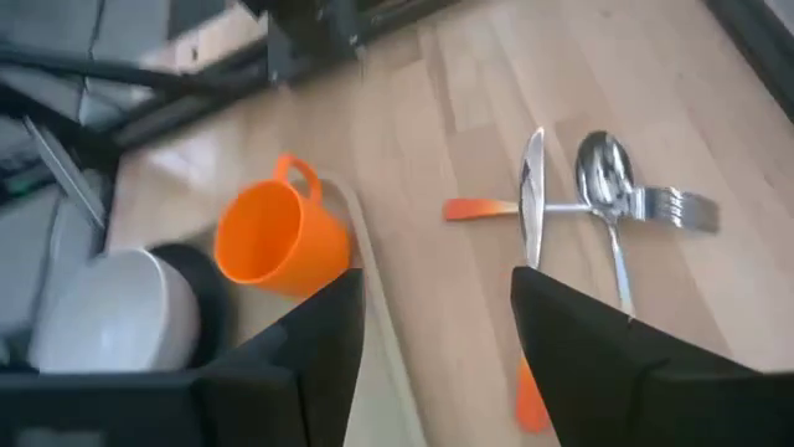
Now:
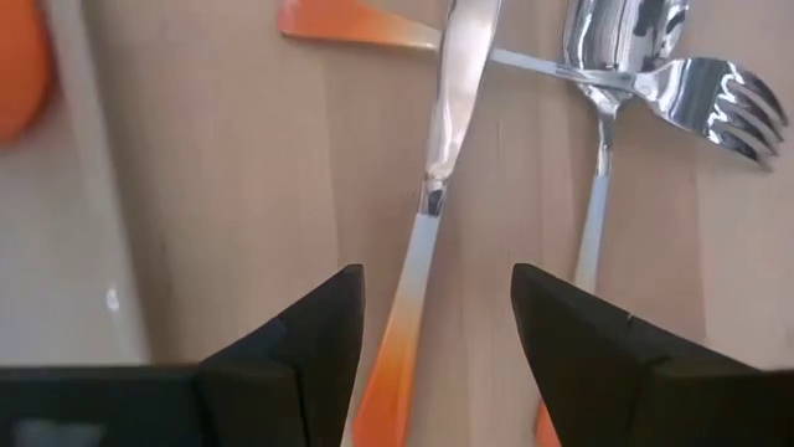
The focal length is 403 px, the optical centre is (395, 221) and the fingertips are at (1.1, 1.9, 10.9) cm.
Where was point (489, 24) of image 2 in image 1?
[540, 193]
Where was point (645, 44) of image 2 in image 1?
[614, 187]
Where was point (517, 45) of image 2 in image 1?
[556, 200]
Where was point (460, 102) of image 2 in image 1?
[535, 233]
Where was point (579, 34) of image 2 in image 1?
[583, 188]
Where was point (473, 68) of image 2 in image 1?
[538, 214]
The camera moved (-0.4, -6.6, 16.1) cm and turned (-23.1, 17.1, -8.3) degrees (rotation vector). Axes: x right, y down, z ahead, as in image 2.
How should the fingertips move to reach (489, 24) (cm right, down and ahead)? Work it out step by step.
Match in image 1: (540, 193)
Lens distortion: small
Without the rotation = (540, 193) rotated by (23.1, -17.1, 8.3) degrees = (436, 37)
Parallax in x = 436 − 489 = -53 px
Pixels from centre = 436 − 395 = 41 px
Depth = (focal length × move right − pixels from centre × move ahead) ÷ parallax = (403 × (-0.4) − 41 × 16.1) ÷ (-53) = (-161.2 − 660.1) ÷ (-53) = -821.3 ÷ (-53) = 15.5 cm
Right of the camera = (x − centre x) × depth ÷ focal length = (489 − 395) × 15.5 ÷ 403 = 3.6 cm
Down from the camera = (y − centre y) × depth ÷ focal length = (24 − 221) × 15.5 ÷ 403 = -7.6 cm
Offset = (right, down, depth) − fingertips = (3.6, -7.6, 15.5) − (1.1, 1.9, 10.9) = (2.5, -9.5, 4.6) cm
Is that point where the fingertips would close? no
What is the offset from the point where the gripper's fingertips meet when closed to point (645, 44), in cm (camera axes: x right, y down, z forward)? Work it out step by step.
Match in image 1: (614, 187)
Lens distortion: small
Without the rotation = (614, 187) rotated by (23.1, -17.1, 8.3) degrees = (504, 47)
Parallax in x = 504 − 645 = -141 px
Pixels from centre = 504 − 395 = 109 px
Depth = (focal length × move right − pixels from centre × move ahead) ÷ parallax = (403 × (-0.4) − 109 × 16.1) ÷ (-141) = (-161.2 − 1754.9) ÷ (-141) = -1916.1 ÷ (-141) = 13.6 cm
Right of the camera = (x − centre x) × depth ÷ focal length = (645 − 395) × 13.6 ÷ 403 = 8.4 cm
Down from the camera = (y − centre y) × depth ÷ focal length = (44 − 221) × 13.6 ÷ 403 = -6.0 cm
Offset = (right, down, depth) − fingertips = (8.4, -6.0, 13.6) − (1.1, 1.9, 10.9) = (7.3, -7.9, 2.7) cm
Is that point where the fingertips would close? no
